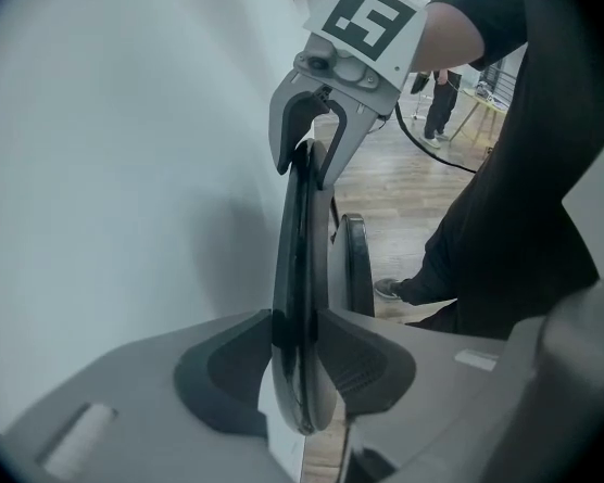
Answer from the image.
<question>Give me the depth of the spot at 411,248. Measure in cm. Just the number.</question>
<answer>105.0</answer>
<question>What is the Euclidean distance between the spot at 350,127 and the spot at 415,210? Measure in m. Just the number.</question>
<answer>1.353</answer>
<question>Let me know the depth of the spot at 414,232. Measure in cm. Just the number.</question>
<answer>108.9</answer>
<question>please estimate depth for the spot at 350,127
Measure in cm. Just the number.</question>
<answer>13.1</answer>
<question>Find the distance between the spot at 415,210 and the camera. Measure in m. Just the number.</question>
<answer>1.164</answer>
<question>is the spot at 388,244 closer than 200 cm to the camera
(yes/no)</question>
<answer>yes</answer>
